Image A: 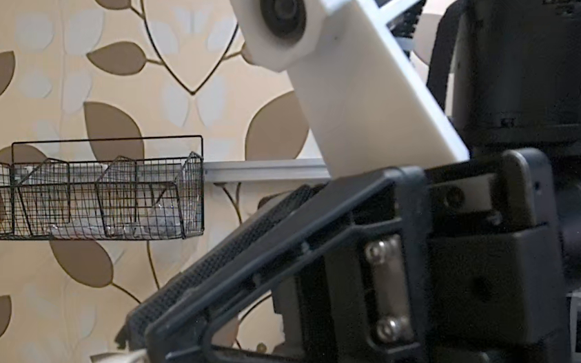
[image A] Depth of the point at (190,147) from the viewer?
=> 0.764 m
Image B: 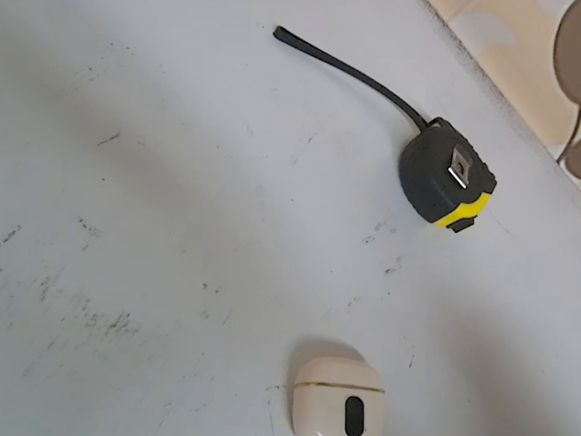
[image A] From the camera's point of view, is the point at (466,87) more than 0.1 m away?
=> yes
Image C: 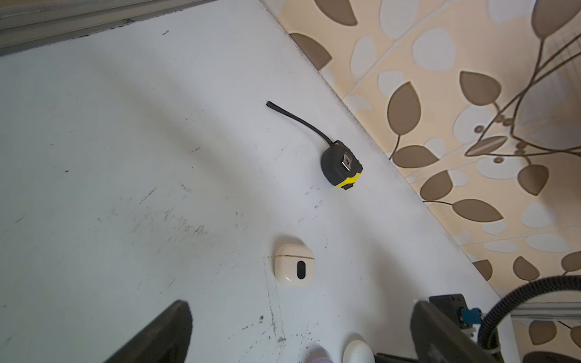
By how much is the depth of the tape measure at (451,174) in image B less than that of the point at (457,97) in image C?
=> 0.080 m
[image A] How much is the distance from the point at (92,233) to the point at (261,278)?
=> 0.588 m
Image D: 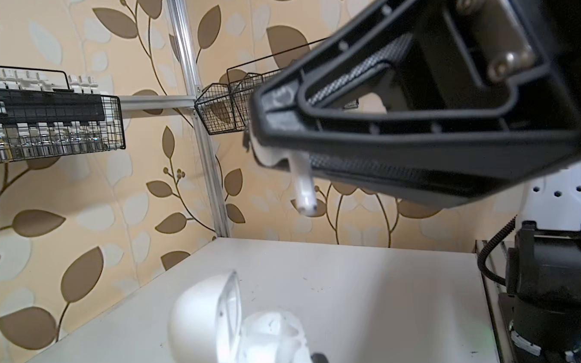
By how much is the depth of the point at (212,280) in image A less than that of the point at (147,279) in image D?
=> 0.583 m
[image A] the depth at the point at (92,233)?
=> 0.648 m
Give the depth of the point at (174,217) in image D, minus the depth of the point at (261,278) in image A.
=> 0.667 m
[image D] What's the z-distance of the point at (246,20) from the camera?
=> 0.784 m
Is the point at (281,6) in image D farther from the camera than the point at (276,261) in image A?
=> yes
